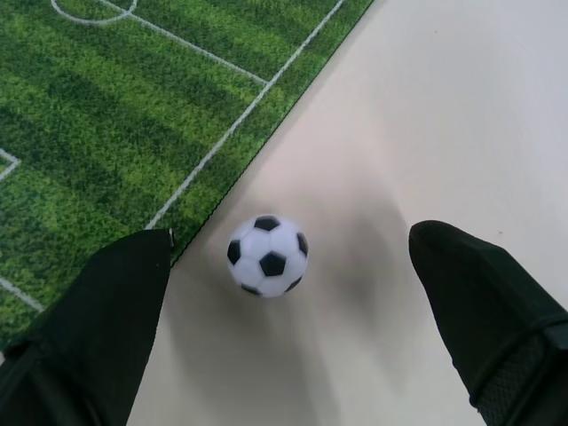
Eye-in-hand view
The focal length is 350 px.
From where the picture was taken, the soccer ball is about 9.2 centimetres away.
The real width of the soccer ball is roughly 2.2 centimetres.
